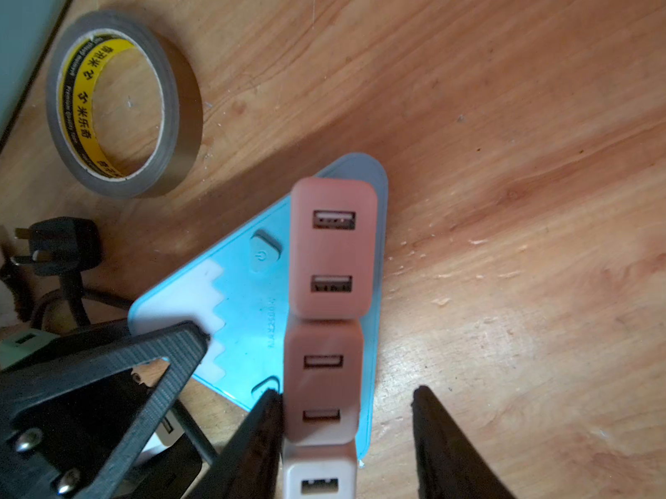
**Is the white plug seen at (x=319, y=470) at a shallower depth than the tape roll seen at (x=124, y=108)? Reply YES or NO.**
YES.

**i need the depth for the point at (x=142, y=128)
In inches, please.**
7.4 inches.

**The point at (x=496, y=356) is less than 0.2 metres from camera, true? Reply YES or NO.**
YES.

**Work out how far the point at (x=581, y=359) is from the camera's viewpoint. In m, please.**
0.139 metres.

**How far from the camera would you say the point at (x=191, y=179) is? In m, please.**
0.185 metres.

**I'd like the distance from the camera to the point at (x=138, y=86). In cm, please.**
18.4 centimetres.

